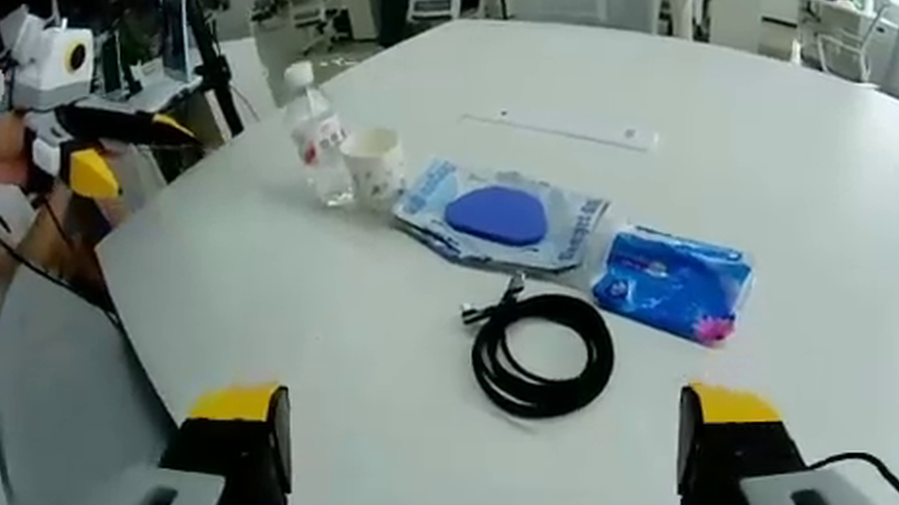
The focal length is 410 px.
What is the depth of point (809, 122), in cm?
52.6
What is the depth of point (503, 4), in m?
3.64
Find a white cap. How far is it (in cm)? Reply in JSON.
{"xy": [296, 74], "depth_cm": 39.9}
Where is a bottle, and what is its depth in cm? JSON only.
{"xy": [314, 124], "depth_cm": 42.3}
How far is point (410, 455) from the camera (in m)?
0.24
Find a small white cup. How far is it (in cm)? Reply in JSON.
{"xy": [379, 171], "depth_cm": 42.5}
